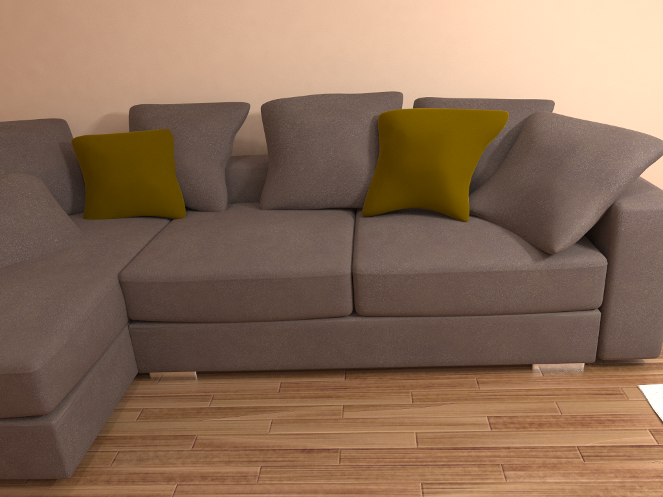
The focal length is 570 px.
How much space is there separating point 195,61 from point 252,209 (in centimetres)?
106

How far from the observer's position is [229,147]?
10.5 ft

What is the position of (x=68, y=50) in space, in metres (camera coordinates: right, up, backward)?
(-1.60, 1.21, -3.50)

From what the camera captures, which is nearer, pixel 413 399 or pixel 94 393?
pixel 94 393

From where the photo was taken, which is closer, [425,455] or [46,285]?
[425,455]

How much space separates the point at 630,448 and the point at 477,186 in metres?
1.33

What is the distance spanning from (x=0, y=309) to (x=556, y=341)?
7.22 ft

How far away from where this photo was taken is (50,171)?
309 centimetres

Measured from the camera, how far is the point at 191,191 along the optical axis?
313 centimetres

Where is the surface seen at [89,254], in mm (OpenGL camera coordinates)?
(-1093, -28, -2595)

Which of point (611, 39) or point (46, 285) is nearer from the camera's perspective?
point (46, 285)

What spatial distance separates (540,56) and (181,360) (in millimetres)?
2612

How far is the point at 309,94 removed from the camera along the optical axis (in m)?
3.51

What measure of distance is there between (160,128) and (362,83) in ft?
4.01

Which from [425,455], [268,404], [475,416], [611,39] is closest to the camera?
[425,455]

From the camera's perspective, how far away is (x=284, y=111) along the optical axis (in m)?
3.03

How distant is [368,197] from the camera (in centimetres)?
287

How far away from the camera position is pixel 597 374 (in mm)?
2466

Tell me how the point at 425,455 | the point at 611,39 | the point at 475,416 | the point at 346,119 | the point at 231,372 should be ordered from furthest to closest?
the point at 611,39 > the point at 346,119 > the point at 231,372 > the point at 475,416 > the point at 425,455

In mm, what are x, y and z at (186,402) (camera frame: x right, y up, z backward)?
(-624, -665, -2474)

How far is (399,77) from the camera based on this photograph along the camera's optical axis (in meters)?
3.44

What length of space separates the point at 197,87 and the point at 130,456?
2.24 m

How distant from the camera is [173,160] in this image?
3122 millimetres
